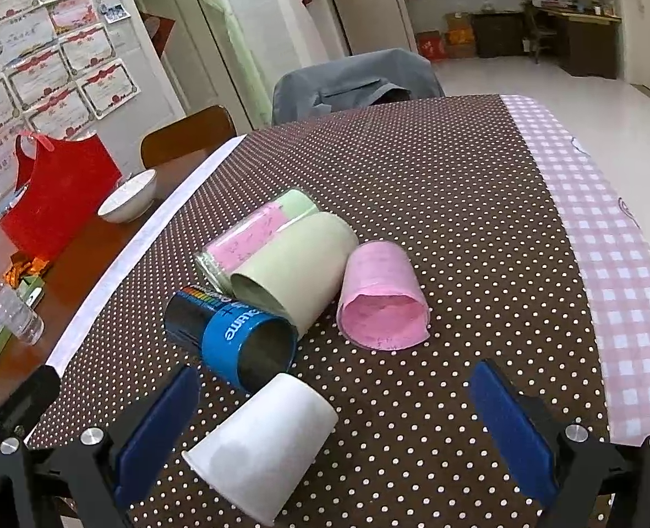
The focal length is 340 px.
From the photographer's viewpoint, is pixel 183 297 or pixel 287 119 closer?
pixel 183 297

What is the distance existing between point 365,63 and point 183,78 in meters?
1.86

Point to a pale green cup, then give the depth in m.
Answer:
[296, 270], 0.267 m

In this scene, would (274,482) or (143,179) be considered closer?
(274,482)

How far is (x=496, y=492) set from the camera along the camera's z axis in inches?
6.14

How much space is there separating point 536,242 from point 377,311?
6.92 inches

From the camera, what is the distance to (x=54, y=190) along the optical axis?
74.4 cm

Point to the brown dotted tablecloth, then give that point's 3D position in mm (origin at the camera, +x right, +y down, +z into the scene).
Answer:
[442, 193], at (143, -87, 391)

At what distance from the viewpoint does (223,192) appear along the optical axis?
1.939ft

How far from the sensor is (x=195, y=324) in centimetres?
26.0

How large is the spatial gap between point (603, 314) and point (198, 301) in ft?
1.13

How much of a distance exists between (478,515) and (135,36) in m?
1.91

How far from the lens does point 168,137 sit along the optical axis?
107.2 cm

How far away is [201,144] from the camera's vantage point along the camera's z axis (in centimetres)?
104.2

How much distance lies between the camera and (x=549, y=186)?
339mm

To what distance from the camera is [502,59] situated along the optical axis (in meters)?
3.27

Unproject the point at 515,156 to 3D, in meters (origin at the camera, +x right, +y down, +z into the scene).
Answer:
(0.262, -0.150, 0.401)

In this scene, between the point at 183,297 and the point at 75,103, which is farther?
the point at 75,103

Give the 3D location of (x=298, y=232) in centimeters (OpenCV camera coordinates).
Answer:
(-2.3, -2.8, 29.4)

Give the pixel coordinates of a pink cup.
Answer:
[381,297]

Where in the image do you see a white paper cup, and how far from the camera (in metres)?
(263, 449), 0.170 metres
